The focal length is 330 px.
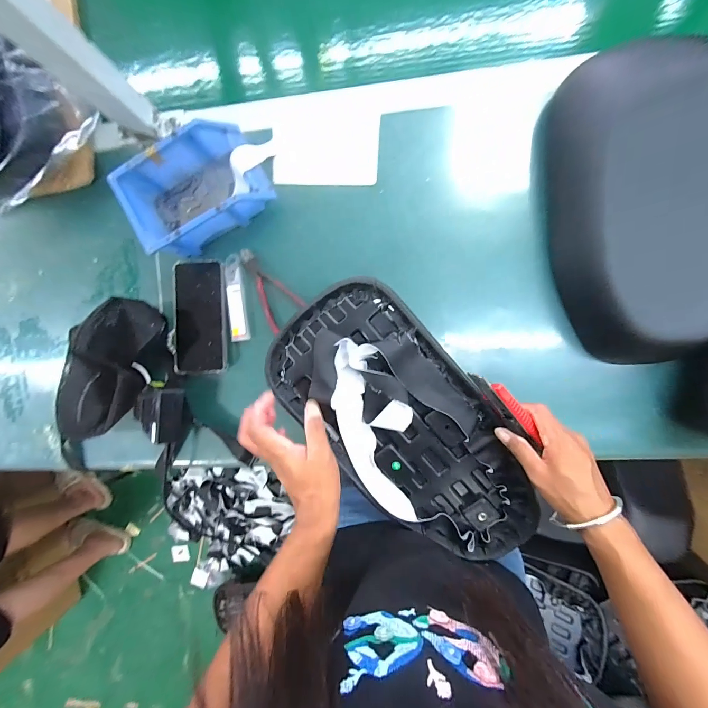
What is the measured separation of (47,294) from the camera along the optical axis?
538 mm

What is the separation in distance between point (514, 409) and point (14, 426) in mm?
790

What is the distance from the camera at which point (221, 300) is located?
18.84 inches

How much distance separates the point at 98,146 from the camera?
1.633 feet

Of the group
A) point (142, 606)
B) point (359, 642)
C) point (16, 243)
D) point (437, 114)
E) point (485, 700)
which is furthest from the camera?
point (142, 606)

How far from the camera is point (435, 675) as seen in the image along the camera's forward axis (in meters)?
0.170

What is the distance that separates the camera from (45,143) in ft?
1.388

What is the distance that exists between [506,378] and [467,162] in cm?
29.8

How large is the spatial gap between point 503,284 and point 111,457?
66.1 centimetres

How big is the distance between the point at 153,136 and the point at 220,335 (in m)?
0.309

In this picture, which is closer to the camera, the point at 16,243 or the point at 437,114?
the point at 437,114

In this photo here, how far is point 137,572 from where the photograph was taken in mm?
1472

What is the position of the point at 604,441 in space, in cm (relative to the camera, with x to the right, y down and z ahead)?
(33.7, 11.6, 45.5)

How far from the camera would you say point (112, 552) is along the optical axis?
4.543ft

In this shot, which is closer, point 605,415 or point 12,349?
point 605,415

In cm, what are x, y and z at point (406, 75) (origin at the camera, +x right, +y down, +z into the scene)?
(7.4, -39.9, 46.1)

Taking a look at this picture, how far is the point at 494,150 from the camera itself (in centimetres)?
43.4

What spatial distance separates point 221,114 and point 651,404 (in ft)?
2.405

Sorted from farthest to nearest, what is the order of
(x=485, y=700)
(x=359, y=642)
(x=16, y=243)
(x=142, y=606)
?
(x=142, y=606), (x=16, y=243), (x=359, y=642), (x=485, y=700)

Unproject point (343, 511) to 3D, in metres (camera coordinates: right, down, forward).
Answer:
(-0.017, 0.234, 0.496)

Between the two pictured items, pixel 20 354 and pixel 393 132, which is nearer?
pixel 393 132

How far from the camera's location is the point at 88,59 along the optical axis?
36.4 cm

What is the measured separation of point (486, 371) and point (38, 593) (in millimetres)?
1591
